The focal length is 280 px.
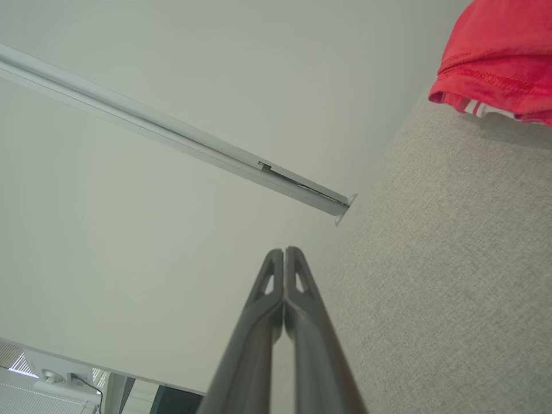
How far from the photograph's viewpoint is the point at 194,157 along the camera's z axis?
2.450ft

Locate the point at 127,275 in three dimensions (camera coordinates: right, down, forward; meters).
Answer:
(-0.488, 0.224, 0.909)

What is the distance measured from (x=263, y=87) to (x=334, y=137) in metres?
0.21

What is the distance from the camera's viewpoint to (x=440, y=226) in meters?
0.23

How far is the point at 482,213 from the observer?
0.667 ft

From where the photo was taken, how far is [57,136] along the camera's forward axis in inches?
28.41

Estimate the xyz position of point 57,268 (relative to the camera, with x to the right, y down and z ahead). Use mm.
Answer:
(-712, 200, 897)

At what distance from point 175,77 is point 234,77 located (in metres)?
0.14

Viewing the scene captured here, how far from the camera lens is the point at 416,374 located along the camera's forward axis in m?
0.19

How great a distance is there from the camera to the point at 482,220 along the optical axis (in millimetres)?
200

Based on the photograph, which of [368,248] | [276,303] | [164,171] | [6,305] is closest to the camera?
[276,303]

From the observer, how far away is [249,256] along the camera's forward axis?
0.87 meters

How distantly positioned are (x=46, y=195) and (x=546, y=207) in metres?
1.02

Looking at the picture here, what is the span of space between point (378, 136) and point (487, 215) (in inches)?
21.69

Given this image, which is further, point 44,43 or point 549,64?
point 44,43

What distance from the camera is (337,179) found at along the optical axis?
29.93 inches

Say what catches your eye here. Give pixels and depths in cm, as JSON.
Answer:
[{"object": "garment", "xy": [539, 57], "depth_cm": 15.2}]

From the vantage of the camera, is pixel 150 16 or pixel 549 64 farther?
pixel 150 16
